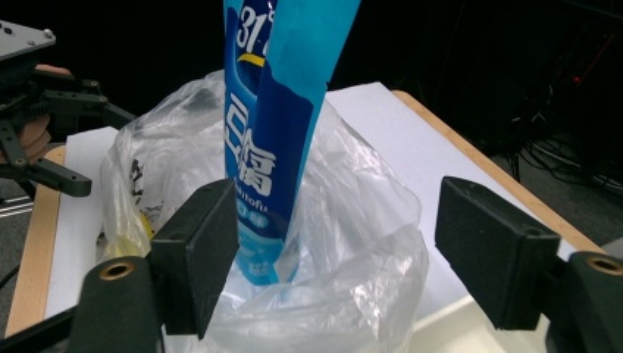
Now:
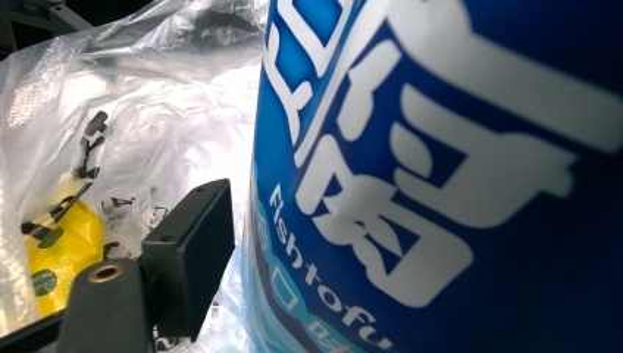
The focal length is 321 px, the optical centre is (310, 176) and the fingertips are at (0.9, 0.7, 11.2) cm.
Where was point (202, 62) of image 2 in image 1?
[191, 126]
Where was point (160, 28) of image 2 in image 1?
[170, 114]
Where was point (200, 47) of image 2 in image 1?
[191, 120]
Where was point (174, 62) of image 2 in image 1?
[176, 128]
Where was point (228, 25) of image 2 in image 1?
[205, 108]
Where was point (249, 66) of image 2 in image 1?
[215, 124]
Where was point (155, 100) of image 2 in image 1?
[161, 149]
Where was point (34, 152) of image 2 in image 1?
[114, 186]
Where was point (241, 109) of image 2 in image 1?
[211, 146]
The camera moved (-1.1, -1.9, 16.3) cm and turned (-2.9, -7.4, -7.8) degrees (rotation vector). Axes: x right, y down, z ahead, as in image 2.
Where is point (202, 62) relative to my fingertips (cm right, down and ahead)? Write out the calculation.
Same point in image 1: (191, 126)
Lens distortion: small
Without the rotation = (191, 126) rotated by (2.9, 7.4, 7.8) degrees = (244, 99)
Parallax in x = 244 - 202 = 42 px
Pixels from centre = 244 - 310 = -66 px
Depth = (focal length * move right - pixels from centre * move ahead) / parallax = (321 * (-1.1) - (-66) * 16.3) / 42 = (-353.1 - (-1075.8)) / 42 = 722.7 / 42 = 17.2 cm
Right of the camera = (x - centre x) * depth / focal length = (202 - 310) * 17.2 / 321 = -5.8 cm
Down from the camera = (y - centre y) * depth / focal length = (62 - 176) * 17.2 / 321 = -6.1 cm
From the fingertips = (right, down, depth) - fingertips = (-5.8, -6.1, 17.2) - (0.9, 0.7, 11.2) = (-6.7, -6.8, 6.0) cm
Between the fingers? no
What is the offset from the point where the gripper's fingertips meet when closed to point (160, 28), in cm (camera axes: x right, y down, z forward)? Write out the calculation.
Same point in image 1: (170, 114)
Lens distortion: small
Without the rotation = (170, 114) rotated by (2.9, 7.4, 7.8) degrees = (226, 85)
Parallax in x = 226 - 160 = 66 px
Pixels from centre = 226 - 310 = -84 px
Depth = (focal length * move right - pixels from centre * move ahead) / parallax = (321 * (-1.1) - (-84) * 16.3) / 66 = (-353.1 - (-1369.2)) / 66 = 1016.1 / 66 = 15.4 cm
Right of the camera = (x - centre x) * depth / focal length = (160 - 310) * 15.4 / 321 = -7.2 cm
Down from the camera = (y - centre y) * depth / focal length = (28 - 176) * 15.4 / 321 = -7.1 cm
From the fingertips = (right, down, depth) - fingertips = (-7.2, -7.1, 15.4) - (0.9, 0.7, 11.2) = (-8.1, -7.8, 4.2) cm
Between the fingers? no
